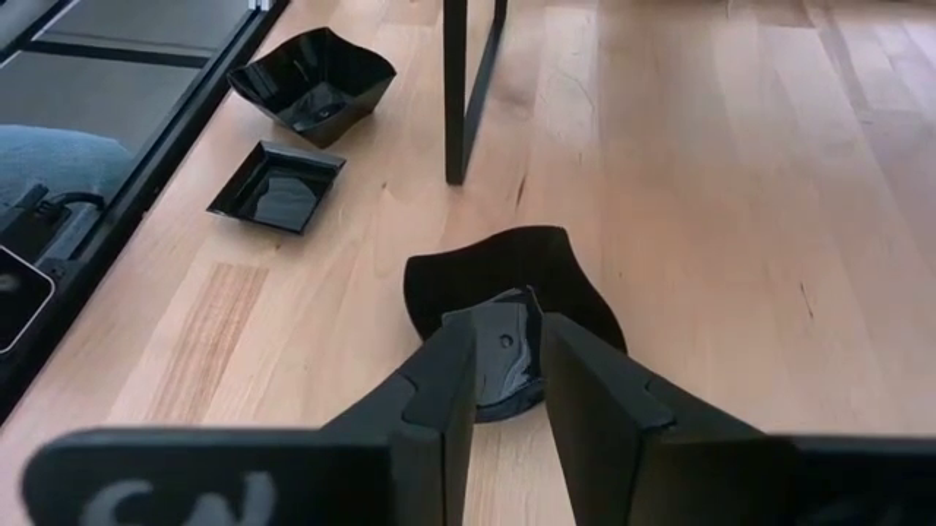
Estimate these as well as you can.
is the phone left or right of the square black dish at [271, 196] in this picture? left
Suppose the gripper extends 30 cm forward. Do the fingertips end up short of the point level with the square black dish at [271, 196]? no
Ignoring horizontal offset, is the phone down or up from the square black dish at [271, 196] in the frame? down
